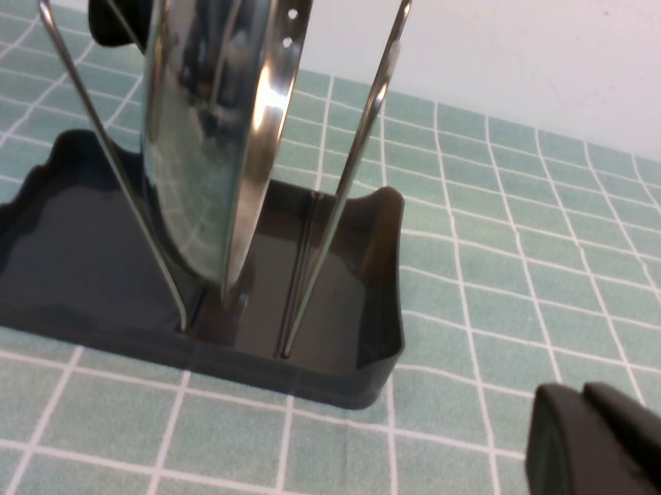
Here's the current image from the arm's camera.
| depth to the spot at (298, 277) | 366 mm. |
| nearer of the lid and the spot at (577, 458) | The spot at (577, 458). |
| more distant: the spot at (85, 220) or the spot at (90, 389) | The spot at (85, 220). |
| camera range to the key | Key not found. |
